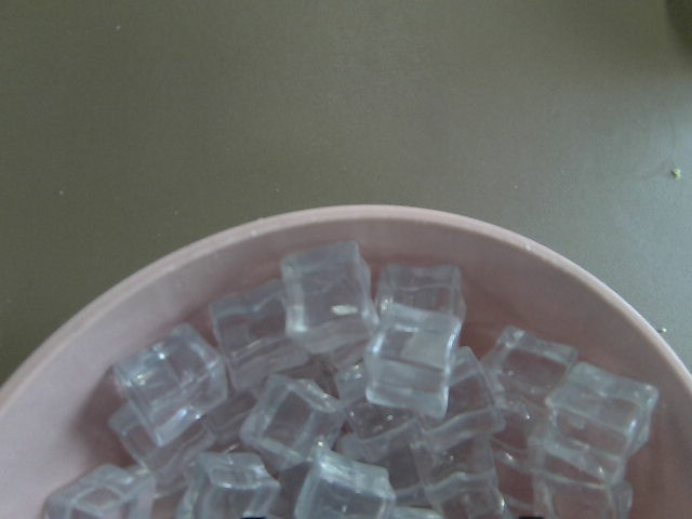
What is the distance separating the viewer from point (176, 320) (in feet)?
0.456

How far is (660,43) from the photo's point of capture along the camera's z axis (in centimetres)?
27.3

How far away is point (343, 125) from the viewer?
22.9cm

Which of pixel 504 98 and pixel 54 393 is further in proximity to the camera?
pixel 504 98

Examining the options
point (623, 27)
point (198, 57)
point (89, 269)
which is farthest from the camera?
point (623, 27)

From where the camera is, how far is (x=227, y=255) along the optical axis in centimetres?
11.8

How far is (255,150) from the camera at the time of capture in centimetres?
22.0

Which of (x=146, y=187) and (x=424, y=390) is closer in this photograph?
(x=424, y=390)

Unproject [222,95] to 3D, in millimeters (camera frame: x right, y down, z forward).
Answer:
(-55, -72, 221)

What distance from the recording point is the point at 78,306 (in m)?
0.196

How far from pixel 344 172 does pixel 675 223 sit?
0.174 meters

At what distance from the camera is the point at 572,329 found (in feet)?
0.483

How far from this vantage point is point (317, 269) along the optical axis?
0.450 feet

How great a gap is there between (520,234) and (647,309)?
0.075 meters

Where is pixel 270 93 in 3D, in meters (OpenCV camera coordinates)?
(-0.034, -0.074, 0.225)

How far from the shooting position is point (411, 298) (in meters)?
0.148

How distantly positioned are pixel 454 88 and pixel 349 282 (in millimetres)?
147

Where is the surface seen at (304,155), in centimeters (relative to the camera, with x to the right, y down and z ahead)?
(-1.9, -4.6, 22.4)

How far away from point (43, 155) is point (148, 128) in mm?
42

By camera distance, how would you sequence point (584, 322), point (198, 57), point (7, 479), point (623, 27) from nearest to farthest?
point (7, 479)
point (584, 322)
point (198, 57)
point (623, 27)

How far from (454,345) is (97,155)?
164 mm

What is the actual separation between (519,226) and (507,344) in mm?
92

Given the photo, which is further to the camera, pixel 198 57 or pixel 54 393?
pixel 198 57
